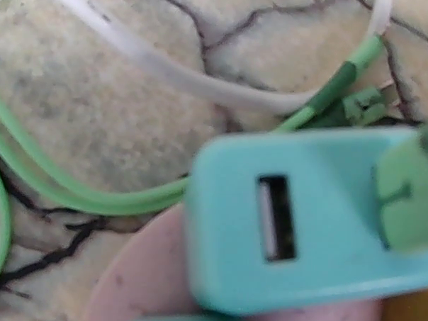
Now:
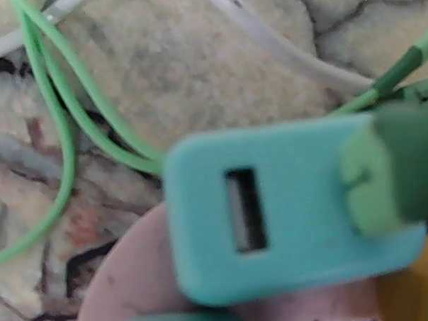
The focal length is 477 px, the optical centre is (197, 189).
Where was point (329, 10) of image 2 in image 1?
[219, 23]
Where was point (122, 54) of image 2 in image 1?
[6, 81]
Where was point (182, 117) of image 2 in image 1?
[64, 144]
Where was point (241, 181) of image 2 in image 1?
moved
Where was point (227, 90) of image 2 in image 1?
[110, 112]
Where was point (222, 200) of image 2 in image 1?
moved
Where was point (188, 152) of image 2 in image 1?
moved
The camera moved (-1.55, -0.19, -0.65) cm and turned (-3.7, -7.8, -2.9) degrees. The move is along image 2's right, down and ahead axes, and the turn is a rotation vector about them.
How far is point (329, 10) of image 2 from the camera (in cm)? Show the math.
Same point in image 1: (219, 23)
Lens distortion: too large to triangulate
Depth: about 14.9 cm
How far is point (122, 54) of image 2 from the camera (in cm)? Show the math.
Same point in image 1: (6, 81)
Lens distortion: too large to triangulate
Depth: about 15.2 cm
